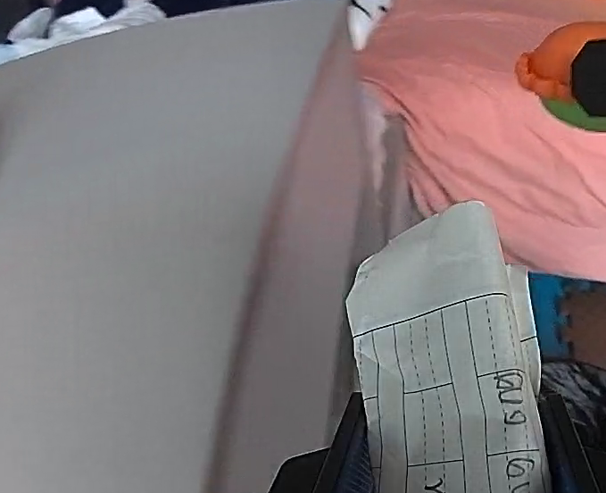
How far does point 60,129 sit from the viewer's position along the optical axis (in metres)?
0.355

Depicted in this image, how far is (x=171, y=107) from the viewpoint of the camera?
0.332 metres

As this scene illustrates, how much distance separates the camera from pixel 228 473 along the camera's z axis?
190 mm

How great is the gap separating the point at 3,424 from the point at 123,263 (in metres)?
0.095

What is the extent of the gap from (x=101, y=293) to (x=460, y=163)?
0.664m

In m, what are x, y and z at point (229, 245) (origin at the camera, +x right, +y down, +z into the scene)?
(-0.033, -0.001, 0.244)

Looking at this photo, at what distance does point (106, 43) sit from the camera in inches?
17.01

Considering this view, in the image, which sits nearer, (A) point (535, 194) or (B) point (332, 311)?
(B) point (332, 311)

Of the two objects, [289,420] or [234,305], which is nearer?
[234,305]

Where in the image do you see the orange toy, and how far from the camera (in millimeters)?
(560, 65), 115 millimeters

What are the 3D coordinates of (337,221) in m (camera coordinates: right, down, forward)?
(0.024, -0.017, 0.389)

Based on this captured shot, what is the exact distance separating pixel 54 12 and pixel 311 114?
0.539 m

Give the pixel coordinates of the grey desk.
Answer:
[100, 257]

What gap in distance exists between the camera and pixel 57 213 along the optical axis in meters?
0.294

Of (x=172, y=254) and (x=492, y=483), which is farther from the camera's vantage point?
(x=172, y=254)

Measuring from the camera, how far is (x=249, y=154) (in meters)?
0.283

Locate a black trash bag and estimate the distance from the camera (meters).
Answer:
[591,387], 0.655 meters

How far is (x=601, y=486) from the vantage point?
73 millimetres

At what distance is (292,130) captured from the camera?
288mm

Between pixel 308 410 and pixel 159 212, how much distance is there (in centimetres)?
13.7
